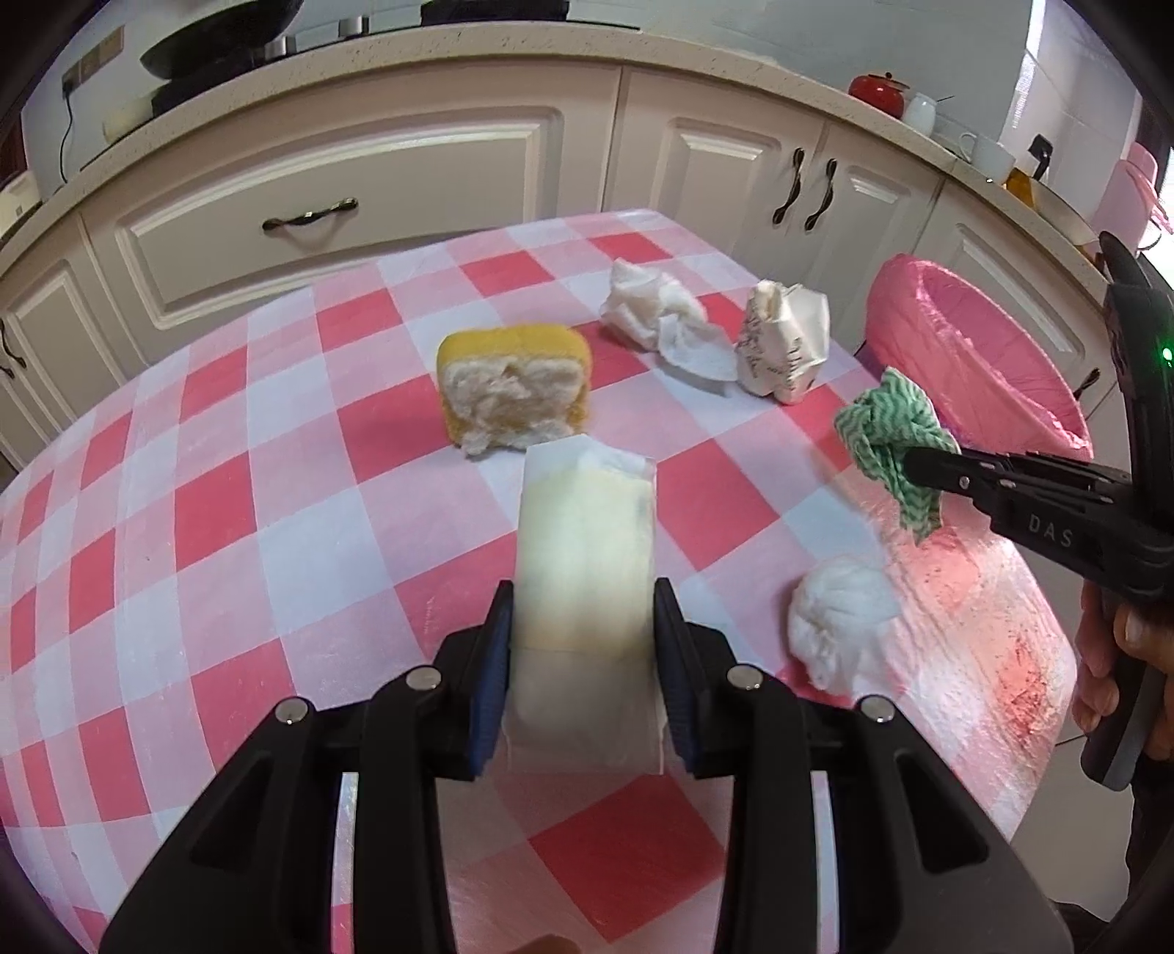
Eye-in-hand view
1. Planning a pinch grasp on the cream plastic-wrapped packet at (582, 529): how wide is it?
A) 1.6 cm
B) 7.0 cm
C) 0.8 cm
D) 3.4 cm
D
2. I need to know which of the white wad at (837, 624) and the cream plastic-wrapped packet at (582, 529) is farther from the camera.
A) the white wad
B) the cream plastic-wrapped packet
A
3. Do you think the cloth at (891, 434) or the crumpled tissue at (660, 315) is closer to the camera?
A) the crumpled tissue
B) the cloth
B
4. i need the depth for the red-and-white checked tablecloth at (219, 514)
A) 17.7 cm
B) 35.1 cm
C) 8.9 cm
A
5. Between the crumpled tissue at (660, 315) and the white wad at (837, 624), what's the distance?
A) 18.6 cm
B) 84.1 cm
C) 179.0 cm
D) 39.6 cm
A
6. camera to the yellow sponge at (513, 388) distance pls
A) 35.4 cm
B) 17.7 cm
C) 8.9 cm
B
